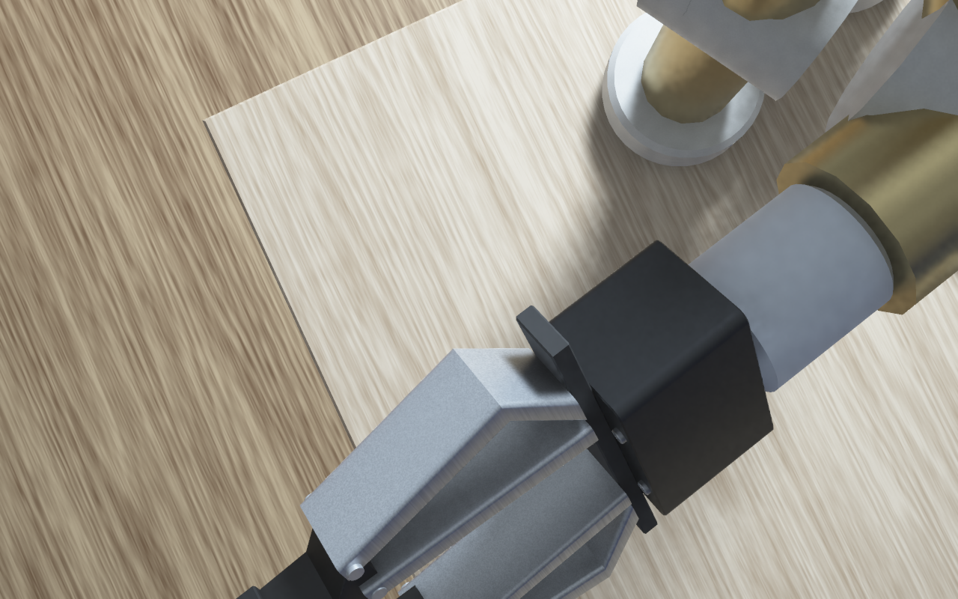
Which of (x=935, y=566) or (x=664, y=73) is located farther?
(x=935, y=566)

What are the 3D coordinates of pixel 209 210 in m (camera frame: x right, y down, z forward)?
(-0.423, -0.140, 1.635)

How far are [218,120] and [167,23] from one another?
1.070 meters

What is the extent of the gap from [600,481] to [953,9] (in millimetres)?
171

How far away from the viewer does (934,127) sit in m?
0.301

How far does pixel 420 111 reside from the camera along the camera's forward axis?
68.9 centimetres

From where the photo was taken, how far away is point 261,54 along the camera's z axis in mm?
1653

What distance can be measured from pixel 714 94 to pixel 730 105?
72 mm

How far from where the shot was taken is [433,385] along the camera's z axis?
272 millimetres

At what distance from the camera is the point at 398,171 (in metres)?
0.686

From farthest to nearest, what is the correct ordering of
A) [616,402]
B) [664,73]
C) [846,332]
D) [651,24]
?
[651,24] → [664,73] → [846,332] → [616,402]

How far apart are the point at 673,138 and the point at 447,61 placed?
158mm

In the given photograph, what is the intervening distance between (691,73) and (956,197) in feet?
0.927

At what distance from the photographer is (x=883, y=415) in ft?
2.217

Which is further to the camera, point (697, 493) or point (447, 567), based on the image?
point (697, 493)

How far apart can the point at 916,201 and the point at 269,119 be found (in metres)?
0.481

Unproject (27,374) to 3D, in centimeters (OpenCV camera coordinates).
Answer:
(-70.0, 11.5, 161.6)

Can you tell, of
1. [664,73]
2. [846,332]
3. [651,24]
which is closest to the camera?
[846,332]

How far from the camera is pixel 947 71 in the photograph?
0.978 ft

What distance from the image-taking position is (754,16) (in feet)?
1.529

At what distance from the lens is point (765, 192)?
0.686 meters

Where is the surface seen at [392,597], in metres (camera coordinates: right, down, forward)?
(-0.132, 0.455, 1.593)
